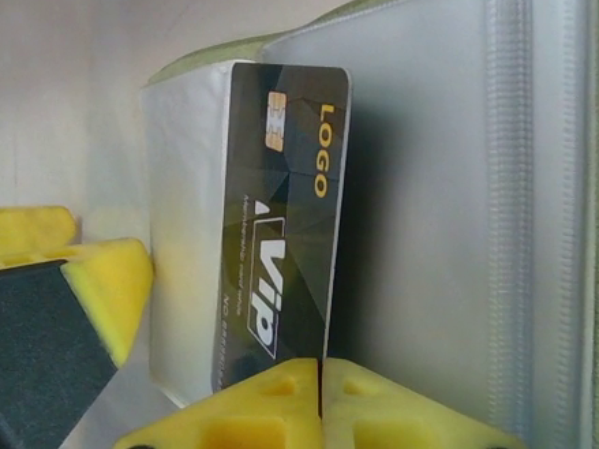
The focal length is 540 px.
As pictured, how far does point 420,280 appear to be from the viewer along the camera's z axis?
0.097m

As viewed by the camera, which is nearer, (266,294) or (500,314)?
(500,314)

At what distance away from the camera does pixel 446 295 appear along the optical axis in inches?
3.69

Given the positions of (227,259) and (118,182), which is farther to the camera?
(118,182)

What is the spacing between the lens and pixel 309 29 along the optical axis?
117 mm

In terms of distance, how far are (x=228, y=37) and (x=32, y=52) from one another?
254 millimetres

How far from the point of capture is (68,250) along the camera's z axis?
6.52 inches

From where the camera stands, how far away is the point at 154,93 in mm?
165

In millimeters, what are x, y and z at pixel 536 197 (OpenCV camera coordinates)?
(37, -4, 82)

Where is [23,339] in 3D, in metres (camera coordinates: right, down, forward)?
(-0.073, 0.030, 0.145)

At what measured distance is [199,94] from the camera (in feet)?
0.456

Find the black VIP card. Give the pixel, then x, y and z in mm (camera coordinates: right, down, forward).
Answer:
(283, 232), at (-3, 2, 109)

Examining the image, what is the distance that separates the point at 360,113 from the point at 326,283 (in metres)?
0.033

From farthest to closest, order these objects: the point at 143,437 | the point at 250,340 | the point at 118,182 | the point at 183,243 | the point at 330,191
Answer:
the point at 118,182
the point at 183,243
the point at 250,340
the point at 330,191
the point at 143,437

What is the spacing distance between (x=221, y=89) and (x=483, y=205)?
2.79 inches

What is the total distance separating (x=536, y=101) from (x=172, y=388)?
0.136 meters

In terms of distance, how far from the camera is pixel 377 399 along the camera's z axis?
78 millimetres

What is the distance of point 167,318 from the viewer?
170 millimetres
